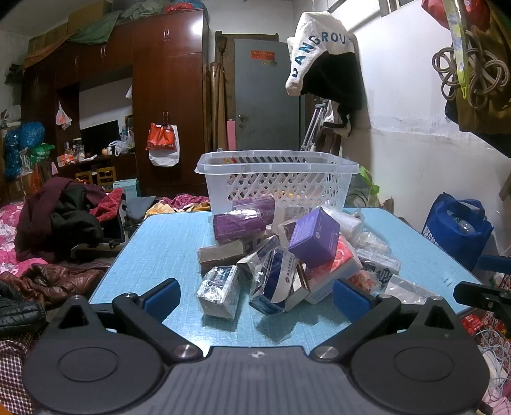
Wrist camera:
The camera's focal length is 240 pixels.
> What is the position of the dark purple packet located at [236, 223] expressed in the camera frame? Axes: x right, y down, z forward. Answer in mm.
(-23, -4, 298)
